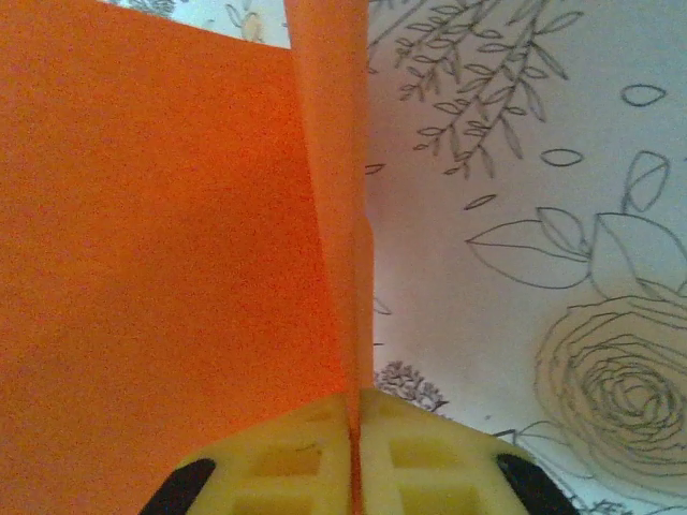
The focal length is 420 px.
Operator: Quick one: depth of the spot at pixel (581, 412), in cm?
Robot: Maybe 8.6 cm.
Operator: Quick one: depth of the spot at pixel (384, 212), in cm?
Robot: Maybe 11.3 cm.
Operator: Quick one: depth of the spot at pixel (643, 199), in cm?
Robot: Maybe 7.3 cm.
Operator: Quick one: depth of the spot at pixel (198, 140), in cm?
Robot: Maybe 13.1 cm.
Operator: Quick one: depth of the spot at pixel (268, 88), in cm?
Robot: Maybe 12.7 cm.
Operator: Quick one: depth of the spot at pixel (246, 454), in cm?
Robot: Maybe 6.6 cm.
